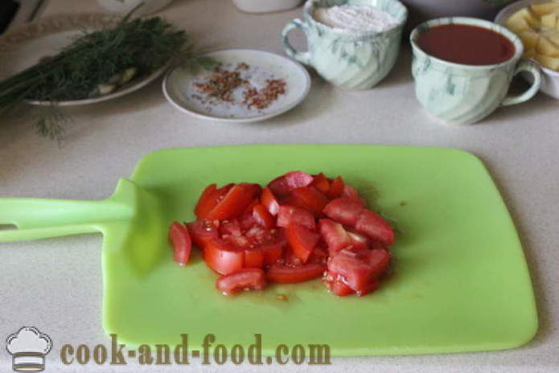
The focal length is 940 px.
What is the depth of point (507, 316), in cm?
64.2
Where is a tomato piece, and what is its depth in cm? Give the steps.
Position in the image: (359, 267)
Endpoints: (328, 270), (388, 263)
Size in the image = √((388 - 328)² + (270 - 263)²) = 60 px
True size ≈ 4.2 cm
Depth = focal length · true size / size in the image = 940 · 4.2 / 60 = 65.8 cm
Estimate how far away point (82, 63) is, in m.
0.85
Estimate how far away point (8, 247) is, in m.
0.71
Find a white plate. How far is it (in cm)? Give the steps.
Position in the image: (237, 112)
Endpoints: (165, 94), (310, 78)
Size in the image = √((310 - 165)² + (94 - 78)²) = 146 px
True size ≈ 13.6 cm
Depth = focal length · true size / size in the image = 940 · 13.6 / 146 = 87.6 cm
